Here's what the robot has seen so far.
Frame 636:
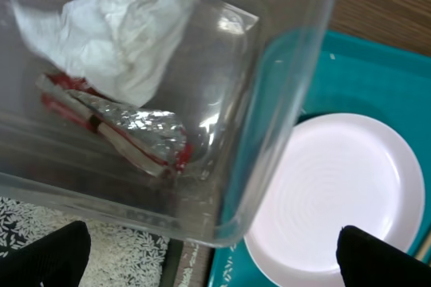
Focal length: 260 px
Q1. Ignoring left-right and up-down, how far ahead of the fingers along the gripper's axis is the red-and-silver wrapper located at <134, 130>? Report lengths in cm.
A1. I'd say 12.6 cm.

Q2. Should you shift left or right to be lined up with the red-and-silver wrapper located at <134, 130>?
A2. Should be left.

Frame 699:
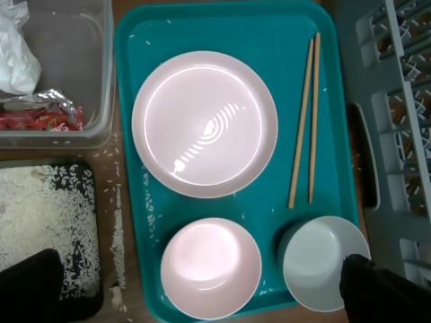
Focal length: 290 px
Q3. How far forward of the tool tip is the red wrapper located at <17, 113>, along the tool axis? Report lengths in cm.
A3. Approx. 24.1 cm.

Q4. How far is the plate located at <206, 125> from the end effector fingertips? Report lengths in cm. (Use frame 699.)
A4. I'd put it at 30.0 cm.

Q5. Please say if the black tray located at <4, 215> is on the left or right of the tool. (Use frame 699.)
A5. Left, no doubt.

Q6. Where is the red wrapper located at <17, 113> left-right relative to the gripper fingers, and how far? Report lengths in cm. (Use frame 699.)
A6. Should be 20.6 cm left.

